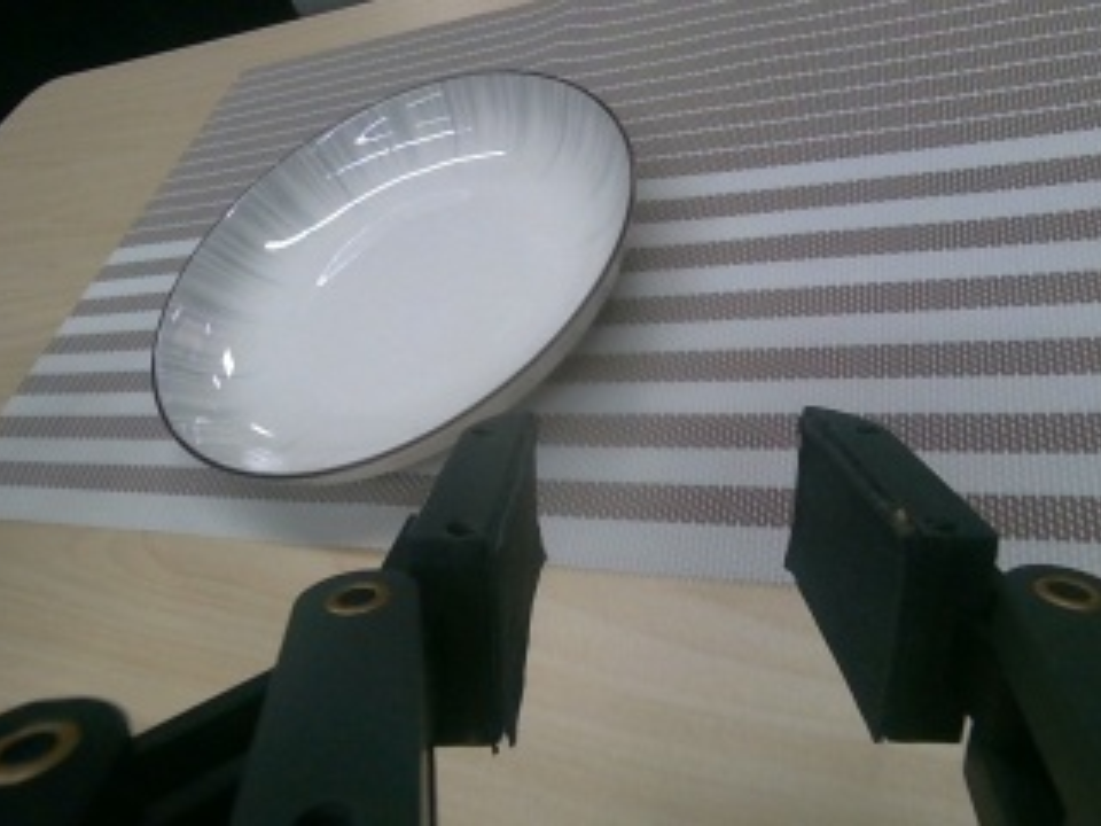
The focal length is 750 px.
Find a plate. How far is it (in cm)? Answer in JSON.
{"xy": [393, 283], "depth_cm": 29.8}
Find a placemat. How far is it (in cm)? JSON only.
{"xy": [910, 259], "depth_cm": 22.6}
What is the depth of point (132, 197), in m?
0.411
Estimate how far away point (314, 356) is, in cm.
29.0
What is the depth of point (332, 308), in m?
0.302
